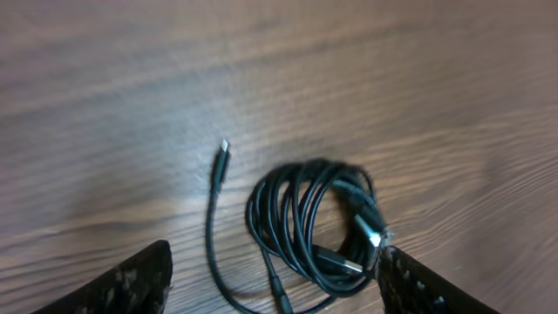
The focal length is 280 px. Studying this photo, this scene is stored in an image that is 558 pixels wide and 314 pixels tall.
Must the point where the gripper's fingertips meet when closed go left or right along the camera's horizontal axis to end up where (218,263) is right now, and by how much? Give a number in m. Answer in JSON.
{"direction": "left", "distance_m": 0.042}

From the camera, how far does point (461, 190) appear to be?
302mm

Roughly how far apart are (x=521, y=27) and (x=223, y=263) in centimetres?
48.3

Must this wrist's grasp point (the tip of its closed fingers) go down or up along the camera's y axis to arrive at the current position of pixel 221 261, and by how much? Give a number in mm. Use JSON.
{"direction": "down", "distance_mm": 39}

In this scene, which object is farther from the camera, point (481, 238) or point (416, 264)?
point (481, 238)

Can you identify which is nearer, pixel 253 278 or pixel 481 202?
pixel 253 278

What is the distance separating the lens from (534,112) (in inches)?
14.73

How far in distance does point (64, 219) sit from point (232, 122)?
12.0cm

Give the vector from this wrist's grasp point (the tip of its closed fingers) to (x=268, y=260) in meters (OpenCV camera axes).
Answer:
(-0.008, 0.042, 0.113)

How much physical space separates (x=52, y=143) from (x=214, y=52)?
4.72 inches

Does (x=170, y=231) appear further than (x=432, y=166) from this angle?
No

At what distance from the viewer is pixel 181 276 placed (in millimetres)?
187

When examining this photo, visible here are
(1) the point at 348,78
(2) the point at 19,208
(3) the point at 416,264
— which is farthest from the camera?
(1) the point at 348,78

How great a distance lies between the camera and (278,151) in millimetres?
223

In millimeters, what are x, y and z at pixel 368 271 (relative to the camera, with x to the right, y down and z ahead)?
(67, 86, 213)

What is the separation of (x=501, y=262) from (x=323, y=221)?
239 millimetres

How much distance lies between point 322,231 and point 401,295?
0.499 ft

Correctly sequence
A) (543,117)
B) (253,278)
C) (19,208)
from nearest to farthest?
(19,208)
(253,278)
(543,117)

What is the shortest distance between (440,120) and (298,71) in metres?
0.171

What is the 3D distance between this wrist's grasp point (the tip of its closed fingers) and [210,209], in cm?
11.2

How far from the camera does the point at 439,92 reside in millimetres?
304

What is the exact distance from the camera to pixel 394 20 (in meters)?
0.288

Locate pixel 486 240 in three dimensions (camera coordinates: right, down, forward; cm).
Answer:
(22.9, 9.2, 31.0)

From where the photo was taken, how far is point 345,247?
0.238 meters

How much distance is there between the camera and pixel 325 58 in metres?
0.250

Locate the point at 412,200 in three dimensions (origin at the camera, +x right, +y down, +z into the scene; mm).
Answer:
(128, 41, 273)

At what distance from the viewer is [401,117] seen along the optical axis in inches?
10.94
